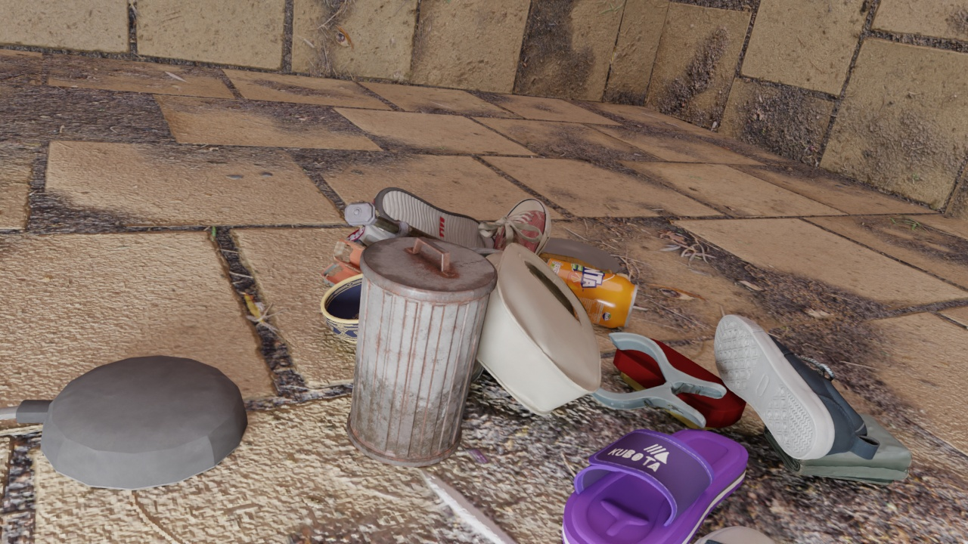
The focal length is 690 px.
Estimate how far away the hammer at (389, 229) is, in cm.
79.1
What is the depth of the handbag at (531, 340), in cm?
82.9
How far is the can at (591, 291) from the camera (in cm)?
104.3
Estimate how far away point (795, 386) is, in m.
0.752
